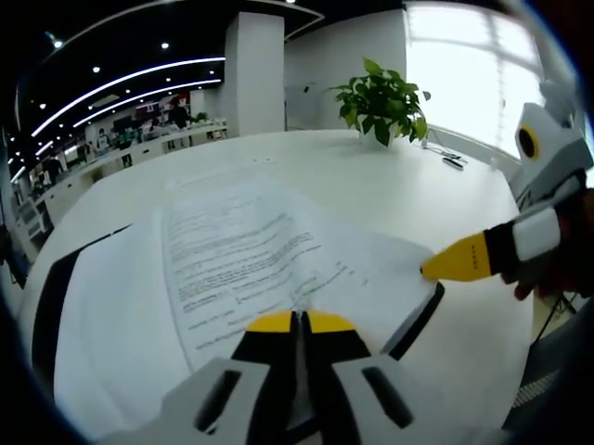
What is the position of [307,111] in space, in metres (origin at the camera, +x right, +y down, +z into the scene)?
(0.148, -1.900, 2.968)

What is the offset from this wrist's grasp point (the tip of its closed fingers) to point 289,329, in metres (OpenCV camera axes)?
(-0.008, -0.008, -0.033)

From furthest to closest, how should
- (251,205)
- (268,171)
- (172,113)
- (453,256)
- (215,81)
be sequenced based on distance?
(215,81) > (172,113) > (268,171) > (251,205) > (453,256)

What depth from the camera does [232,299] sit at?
127 mm

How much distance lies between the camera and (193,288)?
0.435 feet

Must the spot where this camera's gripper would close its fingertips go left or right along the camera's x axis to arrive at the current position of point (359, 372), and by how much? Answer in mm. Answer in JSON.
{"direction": "right", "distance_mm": 17}

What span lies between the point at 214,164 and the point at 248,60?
255.6cm

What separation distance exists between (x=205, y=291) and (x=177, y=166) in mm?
529

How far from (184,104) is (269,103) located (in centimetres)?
449.1

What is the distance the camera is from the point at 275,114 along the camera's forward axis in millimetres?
2602

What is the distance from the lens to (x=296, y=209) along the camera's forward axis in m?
0.240

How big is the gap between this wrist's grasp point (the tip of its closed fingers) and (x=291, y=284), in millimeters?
30

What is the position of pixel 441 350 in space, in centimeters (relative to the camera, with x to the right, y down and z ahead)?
(10.3, 9.3, 8.9)

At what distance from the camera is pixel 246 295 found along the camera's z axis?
0.432 feet

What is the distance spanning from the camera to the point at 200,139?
3.955 meters

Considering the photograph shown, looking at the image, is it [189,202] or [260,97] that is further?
[260,97]

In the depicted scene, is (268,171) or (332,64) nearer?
(268,171)

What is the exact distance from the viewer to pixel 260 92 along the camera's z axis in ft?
7.481

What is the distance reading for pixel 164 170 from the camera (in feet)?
1.578

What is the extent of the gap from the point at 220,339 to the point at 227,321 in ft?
0.049

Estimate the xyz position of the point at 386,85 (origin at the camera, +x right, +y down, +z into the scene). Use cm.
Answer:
(32.9, -51.5, 54.8)

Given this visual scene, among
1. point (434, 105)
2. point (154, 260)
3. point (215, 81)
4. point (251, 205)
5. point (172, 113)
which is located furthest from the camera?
point (215, 81)

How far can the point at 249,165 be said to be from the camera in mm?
445

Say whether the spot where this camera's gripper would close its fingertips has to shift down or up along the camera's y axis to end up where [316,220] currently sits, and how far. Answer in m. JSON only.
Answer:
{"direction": "up", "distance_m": 0.061}

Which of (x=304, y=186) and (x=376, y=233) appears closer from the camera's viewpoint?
(x=376, y=233)

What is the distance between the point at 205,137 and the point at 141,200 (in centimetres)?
463.9

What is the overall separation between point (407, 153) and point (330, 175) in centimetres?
51.5
